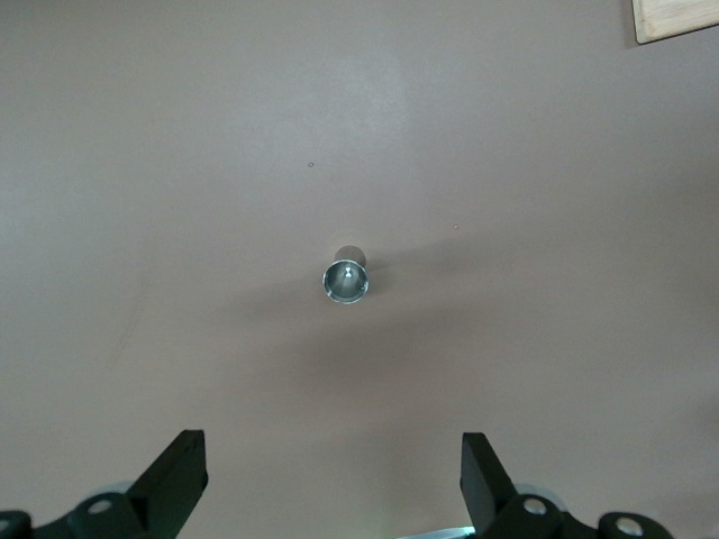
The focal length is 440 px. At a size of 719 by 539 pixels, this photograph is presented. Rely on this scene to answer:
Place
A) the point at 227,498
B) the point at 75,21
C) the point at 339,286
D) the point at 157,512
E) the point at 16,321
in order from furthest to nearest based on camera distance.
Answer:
the point at 227,498 > the point at 16,321 > the point at 75,21 > the point at 339,286 > the point at 157,512

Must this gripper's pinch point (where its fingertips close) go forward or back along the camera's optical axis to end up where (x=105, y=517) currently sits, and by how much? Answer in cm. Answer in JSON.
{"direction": "back", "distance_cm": 6.4}

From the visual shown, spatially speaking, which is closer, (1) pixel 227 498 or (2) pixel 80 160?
(2) pixel 80 160

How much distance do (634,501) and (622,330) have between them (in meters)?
0.278

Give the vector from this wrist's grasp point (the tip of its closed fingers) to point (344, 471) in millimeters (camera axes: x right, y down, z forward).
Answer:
(-17, 228, 475)

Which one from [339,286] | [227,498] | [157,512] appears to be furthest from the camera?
[227,498]

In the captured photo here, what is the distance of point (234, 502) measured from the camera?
651 millimetres

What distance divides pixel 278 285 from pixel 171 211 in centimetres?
16.5

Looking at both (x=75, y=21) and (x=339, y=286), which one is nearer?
(x=339, y=286)

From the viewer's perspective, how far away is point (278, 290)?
0.578m

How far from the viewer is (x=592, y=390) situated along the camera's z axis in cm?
61.2

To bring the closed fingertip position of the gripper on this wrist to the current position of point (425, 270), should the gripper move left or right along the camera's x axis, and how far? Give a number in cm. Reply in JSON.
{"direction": "right", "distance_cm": 9.2}

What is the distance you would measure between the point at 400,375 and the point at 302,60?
0.425m

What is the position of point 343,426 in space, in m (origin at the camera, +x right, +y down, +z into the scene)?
(-0.029, 0.218, 0.623)

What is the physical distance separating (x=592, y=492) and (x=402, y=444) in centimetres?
29.9

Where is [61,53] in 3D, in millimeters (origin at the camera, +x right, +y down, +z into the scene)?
(-357, -262, 511)

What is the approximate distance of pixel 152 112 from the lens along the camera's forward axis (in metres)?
0.527

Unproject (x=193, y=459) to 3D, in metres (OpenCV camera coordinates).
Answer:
(-0.056, 0.061, 0.142)

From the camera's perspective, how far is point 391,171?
544 millimetres

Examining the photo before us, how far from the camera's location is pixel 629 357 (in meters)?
0.601

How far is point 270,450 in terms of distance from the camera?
63.1 cm

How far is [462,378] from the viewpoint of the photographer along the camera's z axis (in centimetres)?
60.8

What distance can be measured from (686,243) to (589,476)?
1.188 feet

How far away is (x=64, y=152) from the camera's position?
53.7cm

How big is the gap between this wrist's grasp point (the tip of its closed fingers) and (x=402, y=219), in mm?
419

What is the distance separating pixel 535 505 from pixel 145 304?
0.583 meters

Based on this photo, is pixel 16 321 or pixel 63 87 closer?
pixel 63 87
